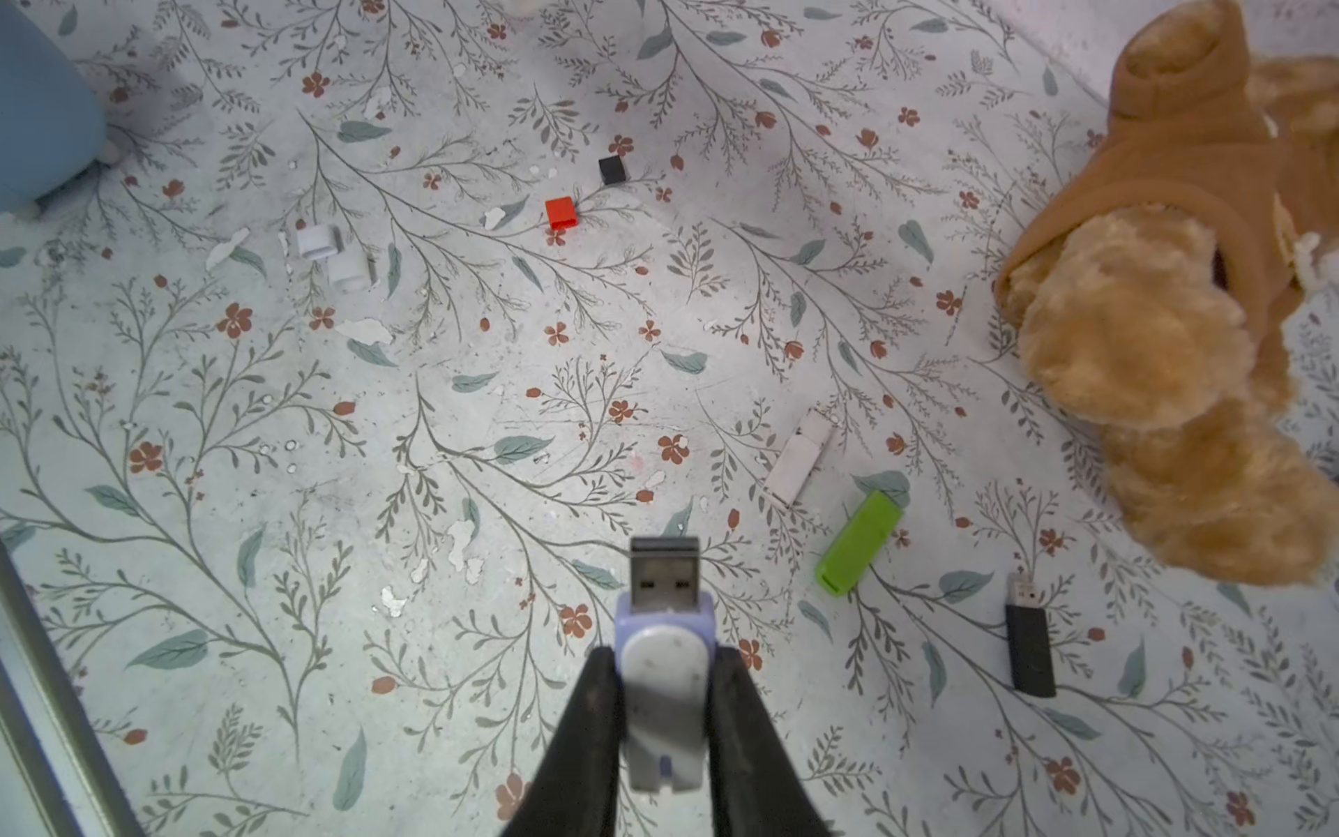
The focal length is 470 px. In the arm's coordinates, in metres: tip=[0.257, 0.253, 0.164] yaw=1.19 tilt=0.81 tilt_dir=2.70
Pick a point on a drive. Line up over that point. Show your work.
Drive: pixel (664, 678)
Where the gripper would land: (667, 677)
Gap right in the image ≈ -0.001 m
Gap up in the image ≈ 0.002 m
Image right, in the arm's axes = (cos(yaw), sin(yaw)) = (cos(1.19), sin(1.19)) = (0.372, 0.928)
Image up, in the arm's axes = (-sin(yaw), cos(yaw)) = (-0.928, 0.372)
Move = gap right × image right + gap up × image up = -0.001 × (0.372, 0.928) + 0.002 × (-0.928, 0.372) = (-0.002, 0.000) m
Goal = tip + move = (0.257, 0.253) + (-0.002, 0.000) = (0.255, 0.253) m
Length of the move = √((-0.002)² + 0.000²) = 0.002 m
Already lined up (within 0.02 m)? 0.002 < 0.02, so yes
